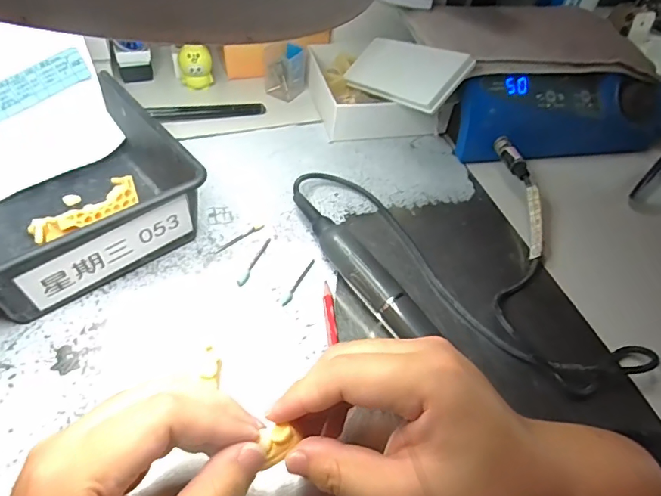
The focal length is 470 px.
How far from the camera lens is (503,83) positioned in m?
0.437

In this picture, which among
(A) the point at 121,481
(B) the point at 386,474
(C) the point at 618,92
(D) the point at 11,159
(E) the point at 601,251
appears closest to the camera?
(A) the point at 121,481

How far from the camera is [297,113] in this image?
0.489 m

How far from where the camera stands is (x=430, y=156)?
46.7 cm

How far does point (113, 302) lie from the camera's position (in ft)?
1.071

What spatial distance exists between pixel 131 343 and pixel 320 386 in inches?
6.54

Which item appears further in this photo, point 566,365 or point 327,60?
point 327,60

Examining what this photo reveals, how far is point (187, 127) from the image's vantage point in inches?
17.49

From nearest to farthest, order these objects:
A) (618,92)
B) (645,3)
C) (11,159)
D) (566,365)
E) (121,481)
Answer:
(121,481)
(566,365)
(11,159)
(618,92)
(645,3)

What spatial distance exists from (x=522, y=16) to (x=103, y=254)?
1.559ft

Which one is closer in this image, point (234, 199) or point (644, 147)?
point (234, 199)

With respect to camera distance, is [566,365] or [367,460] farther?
[566,365]

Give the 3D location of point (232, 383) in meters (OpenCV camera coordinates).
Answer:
(-0.063, 0.087, 0.297)

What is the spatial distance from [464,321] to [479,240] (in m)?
0.087

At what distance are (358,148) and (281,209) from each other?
0.114 metres

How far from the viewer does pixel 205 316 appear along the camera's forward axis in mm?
327

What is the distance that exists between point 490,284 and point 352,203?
134mm

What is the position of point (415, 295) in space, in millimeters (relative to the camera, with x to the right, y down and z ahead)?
(64, 36, 351)

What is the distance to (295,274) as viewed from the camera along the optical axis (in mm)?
353

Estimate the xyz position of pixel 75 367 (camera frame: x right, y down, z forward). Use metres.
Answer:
(-0.161, 0.076, 0.294)

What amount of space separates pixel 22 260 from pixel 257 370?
0.152 metres

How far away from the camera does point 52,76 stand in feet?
1.247

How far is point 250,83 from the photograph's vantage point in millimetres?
520
